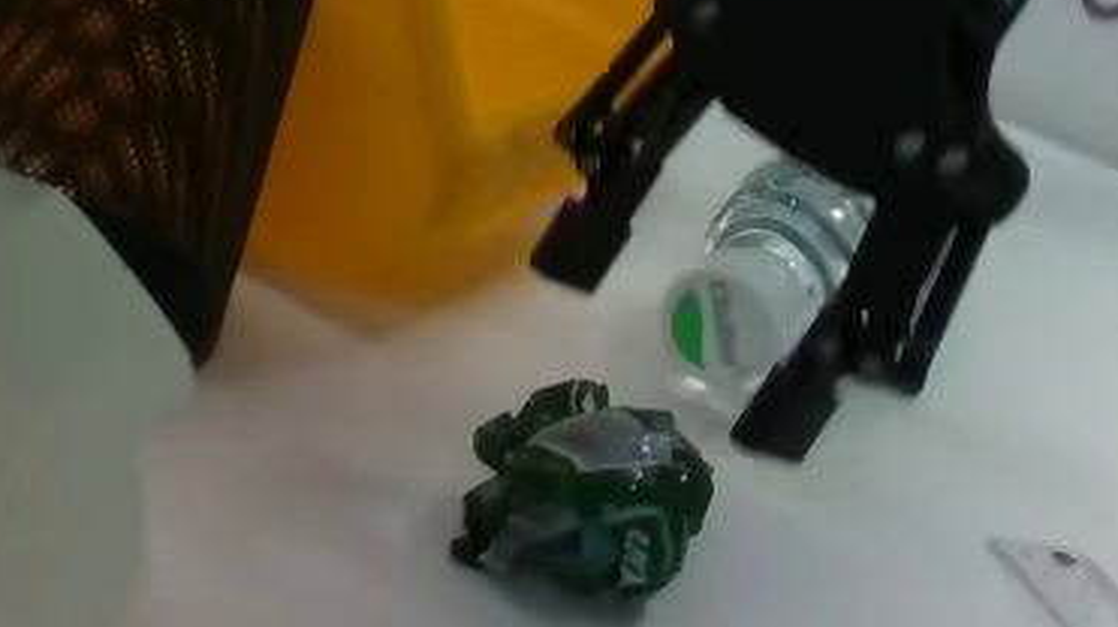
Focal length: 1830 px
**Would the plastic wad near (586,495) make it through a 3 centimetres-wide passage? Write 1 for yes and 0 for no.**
0

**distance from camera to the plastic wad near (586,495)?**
Estimated at 37.1 centimetres.

